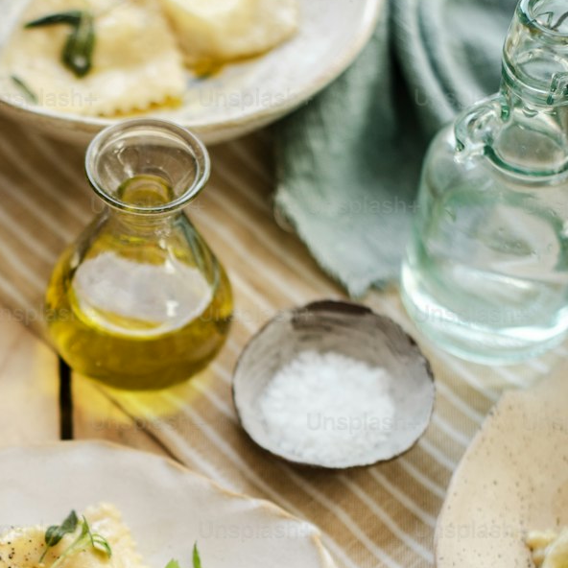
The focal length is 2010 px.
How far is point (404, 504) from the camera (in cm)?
79.0
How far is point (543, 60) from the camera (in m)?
0.75
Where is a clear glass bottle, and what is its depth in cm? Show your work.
Pixel: (140, 265)
Edges: (131, 388), (149, 121)
Size in the image = √((149 - 131)² + (388 - 121)²) = 268 px
Real size ≈ 10.5 cm
Depth = focal length × real size / size in the image = 2010 × 10.5 / 268 = 78.8 cm
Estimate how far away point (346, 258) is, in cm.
85.3
